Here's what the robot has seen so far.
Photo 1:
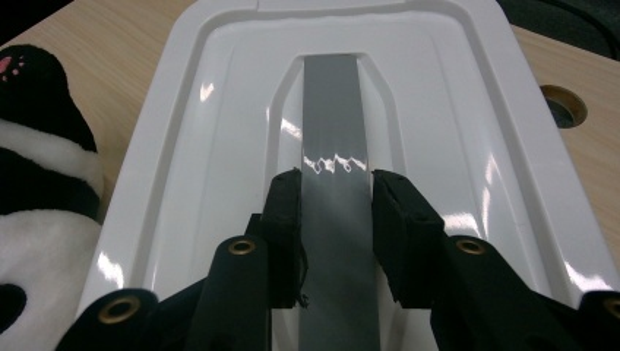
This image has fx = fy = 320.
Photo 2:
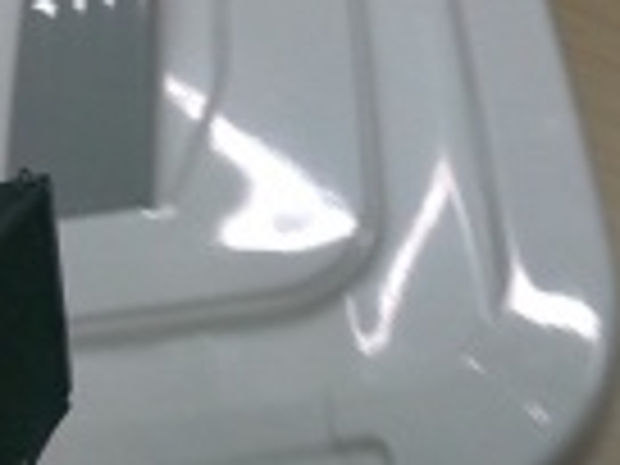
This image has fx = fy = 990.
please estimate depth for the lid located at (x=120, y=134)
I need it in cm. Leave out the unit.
17.8
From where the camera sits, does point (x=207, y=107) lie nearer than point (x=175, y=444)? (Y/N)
N.
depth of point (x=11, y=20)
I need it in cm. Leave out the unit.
20.1
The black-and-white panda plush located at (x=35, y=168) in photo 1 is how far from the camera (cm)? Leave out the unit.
19.3
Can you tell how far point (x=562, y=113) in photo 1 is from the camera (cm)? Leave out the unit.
29.5
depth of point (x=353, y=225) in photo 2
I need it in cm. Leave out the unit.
16.0
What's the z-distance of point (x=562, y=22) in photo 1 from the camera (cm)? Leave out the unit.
119.3
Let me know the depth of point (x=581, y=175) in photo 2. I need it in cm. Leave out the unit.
15.5
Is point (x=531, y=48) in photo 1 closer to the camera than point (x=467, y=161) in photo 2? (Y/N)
N.
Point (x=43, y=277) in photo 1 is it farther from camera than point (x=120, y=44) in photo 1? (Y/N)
N.
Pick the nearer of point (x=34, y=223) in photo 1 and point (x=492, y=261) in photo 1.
point (x=492, y=261) in photo 1
